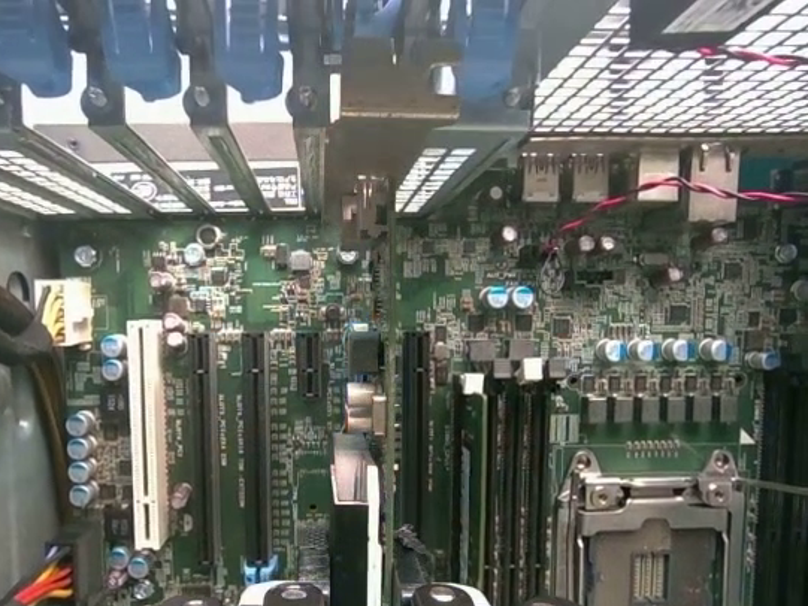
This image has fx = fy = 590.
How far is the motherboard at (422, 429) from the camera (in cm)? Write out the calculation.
Actual size ≈ 27.1 cm
Edge pixels: (69, 449), (762, 411)
Apparent size = √((762 - 69)² + (449 - 411)²) = 694 px
Depth = focal length · actual size / apparent size = 590 · 27.1 / 694 = 23.0 cm
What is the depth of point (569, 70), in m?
0.14
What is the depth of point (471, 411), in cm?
20.9
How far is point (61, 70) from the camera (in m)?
0.11
